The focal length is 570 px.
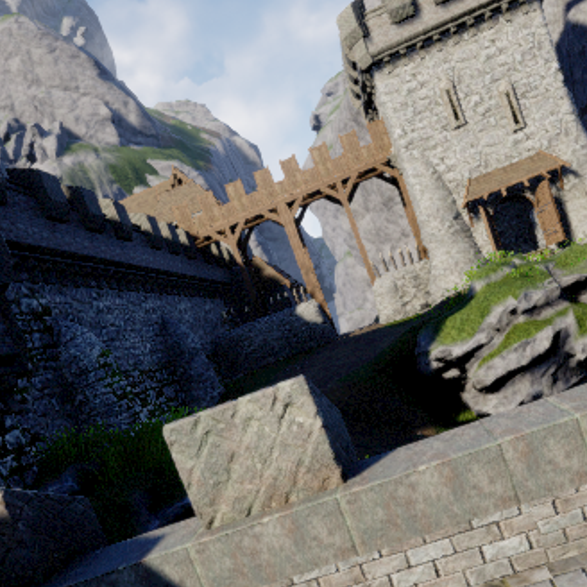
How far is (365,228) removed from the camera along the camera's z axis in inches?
3073

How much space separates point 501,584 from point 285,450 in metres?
2.04

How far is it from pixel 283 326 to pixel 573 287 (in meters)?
19.7

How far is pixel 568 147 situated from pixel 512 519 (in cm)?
3440

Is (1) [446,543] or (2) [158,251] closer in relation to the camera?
(1) [446,543]

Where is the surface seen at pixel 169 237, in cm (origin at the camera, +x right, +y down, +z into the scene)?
(-741, -306, 3649)

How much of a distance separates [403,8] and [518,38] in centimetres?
669

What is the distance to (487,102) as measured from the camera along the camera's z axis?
3490cm

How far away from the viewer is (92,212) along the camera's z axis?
2682 centimetres

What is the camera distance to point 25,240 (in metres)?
21.6

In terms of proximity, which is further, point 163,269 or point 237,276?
point 237,276

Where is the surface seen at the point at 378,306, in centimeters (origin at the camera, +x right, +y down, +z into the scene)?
(569, 111, 3796)

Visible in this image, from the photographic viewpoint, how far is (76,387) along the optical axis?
2086cm

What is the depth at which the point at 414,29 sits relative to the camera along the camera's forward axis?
35.3 meters

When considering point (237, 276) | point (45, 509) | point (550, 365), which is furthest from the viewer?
point (237, 276)

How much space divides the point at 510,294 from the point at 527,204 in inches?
631

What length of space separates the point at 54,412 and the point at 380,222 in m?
58.6

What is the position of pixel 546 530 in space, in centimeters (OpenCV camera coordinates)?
(198, 184, 409)

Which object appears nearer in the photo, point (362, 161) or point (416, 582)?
point (416, 582)

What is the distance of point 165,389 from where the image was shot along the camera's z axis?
94.3ft

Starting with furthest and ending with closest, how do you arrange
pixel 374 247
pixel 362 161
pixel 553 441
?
pixel 374 247
pixel 362 161
pixel 553 441

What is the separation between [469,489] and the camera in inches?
165

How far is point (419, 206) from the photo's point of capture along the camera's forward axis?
117 ft
